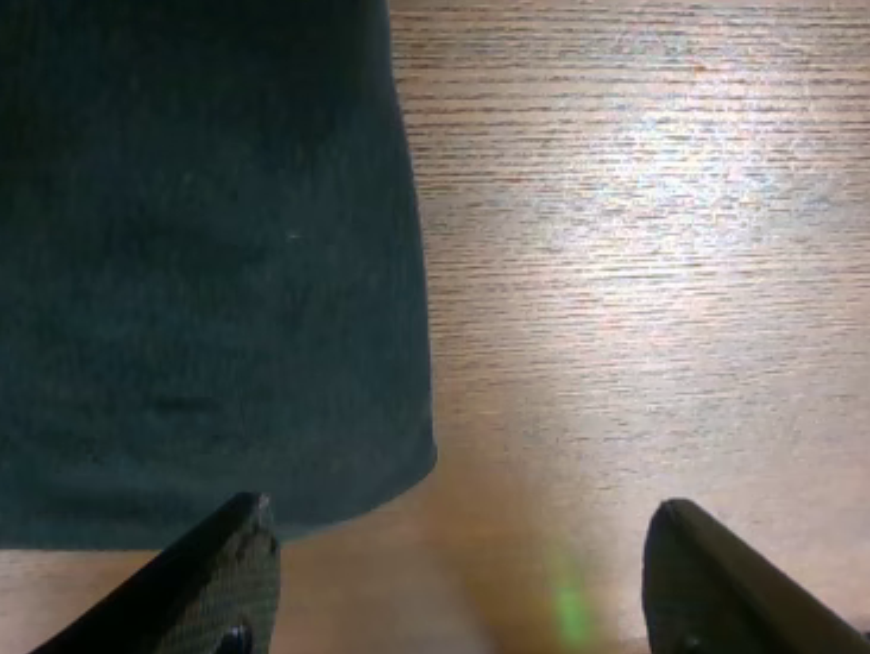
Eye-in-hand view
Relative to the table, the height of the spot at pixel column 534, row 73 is 0.0 centimetres.
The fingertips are 8.1 centimetres off the table.
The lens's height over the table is 13.1 centimetres.
